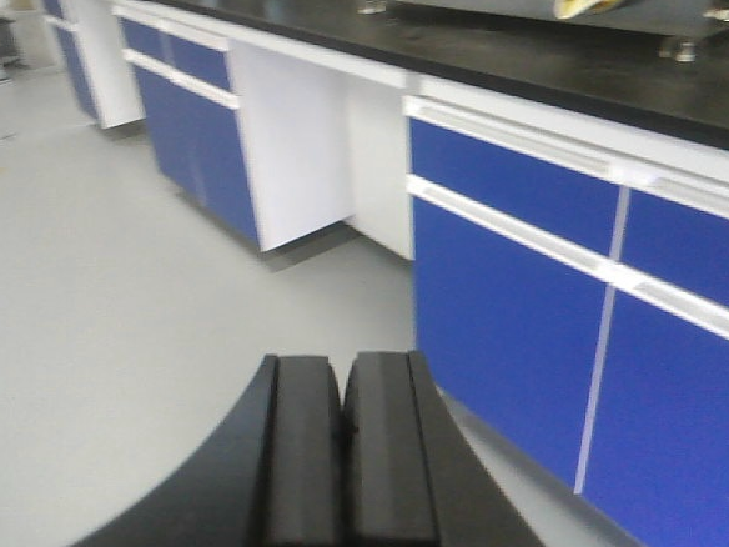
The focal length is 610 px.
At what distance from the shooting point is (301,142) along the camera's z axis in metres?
1.71

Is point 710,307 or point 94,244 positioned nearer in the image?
point 710,307

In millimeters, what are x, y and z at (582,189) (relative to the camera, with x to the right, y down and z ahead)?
(282, -110, 809)

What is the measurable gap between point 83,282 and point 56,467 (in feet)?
2.37

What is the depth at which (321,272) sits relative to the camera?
5.879 ft

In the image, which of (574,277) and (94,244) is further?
(94,244)

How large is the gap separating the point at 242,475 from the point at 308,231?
1.80 metres

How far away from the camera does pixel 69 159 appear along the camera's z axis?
2.68 meters

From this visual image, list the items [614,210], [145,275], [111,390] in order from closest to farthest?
[614,210] → [111,390] → [145,275]

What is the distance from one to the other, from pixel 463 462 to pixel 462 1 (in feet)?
3.44

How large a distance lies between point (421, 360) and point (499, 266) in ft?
2.96

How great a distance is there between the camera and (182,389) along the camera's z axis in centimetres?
143.3

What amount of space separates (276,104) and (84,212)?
41.29 inches

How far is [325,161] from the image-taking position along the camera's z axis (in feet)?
5.86

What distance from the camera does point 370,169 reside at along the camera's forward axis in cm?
178.4

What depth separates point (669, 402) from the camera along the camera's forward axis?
829mm

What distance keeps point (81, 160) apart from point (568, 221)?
2.40m

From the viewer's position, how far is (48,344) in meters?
1.62

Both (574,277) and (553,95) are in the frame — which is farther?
(574,277)

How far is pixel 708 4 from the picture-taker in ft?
2.45

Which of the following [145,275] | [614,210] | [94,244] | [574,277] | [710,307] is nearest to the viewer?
[710,307]

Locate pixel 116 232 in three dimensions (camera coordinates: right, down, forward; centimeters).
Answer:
(-85.4, -14.0, 209.4)

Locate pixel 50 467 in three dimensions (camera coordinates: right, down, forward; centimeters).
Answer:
(-64.6, 39.9, 127.7)
